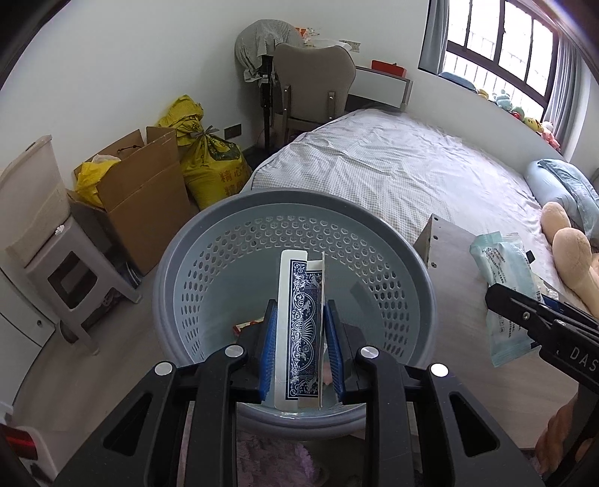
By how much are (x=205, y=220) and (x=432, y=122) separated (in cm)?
179.6

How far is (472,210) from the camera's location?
0.530m

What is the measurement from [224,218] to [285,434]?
0.219 meters

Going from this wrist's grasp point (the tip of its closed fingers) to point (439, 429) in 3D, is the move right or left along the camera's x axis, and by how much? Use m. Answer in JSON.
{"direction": "right", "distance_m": 0.039}

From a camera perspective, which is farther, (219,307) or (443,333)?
(219,307)

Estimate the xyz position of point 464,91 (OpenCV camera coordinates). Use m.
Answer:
(1.172, -1.179, 1.006)

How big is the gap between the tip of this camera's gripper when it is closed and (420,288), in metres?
0.148

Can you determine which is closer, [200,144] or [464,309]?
[464,309]

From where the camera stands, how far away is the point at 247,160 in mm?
1547

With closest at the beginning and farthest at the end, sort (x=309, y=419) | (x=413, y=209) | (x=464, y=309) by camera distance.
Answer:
(x=309, y=419) → (x=464, y=309) → (x=413, y=209)

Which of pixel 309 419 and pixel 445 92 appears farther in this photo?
pixel 445 92

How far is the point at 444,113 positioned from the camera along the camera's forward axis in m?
1.205

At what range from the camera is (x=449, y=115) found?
1193mm

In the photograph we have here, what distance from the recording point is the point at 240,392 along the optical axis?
6.4 cm

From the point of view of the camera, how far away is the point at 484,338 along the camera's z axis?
0.612 feet

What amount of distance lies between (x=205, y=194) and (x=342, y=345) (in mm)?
1252

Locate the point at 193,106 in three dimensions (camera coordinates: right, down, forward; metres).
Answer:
(-0.559, -0.775, 0.921)

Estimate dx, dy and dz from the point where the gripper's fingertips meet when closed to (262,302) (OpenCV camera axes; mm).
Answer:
(-65, 45, 255)

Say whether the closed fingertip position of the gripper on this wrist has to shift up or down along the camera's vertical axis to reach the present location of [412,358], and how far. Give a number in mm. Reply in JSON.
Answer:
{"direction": "down", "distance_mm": 51}

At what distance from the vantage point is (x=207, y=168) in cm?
108.0

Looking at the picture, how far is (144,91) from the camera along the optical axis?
0.684m

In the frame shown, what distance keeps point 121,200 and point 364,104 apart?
1.443 metres

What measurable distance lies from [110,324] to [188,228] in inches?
37.33

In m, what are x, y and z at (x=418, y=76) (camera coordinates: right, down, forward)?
(0.853, -1.297, 1.122)

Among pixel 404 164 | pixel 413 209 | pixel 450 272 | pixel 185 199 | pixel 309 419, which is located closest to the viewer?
pixel 309 419

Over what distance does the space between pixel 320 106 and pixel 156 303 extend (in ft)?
4.186

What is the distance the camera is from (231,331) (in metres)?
0.361
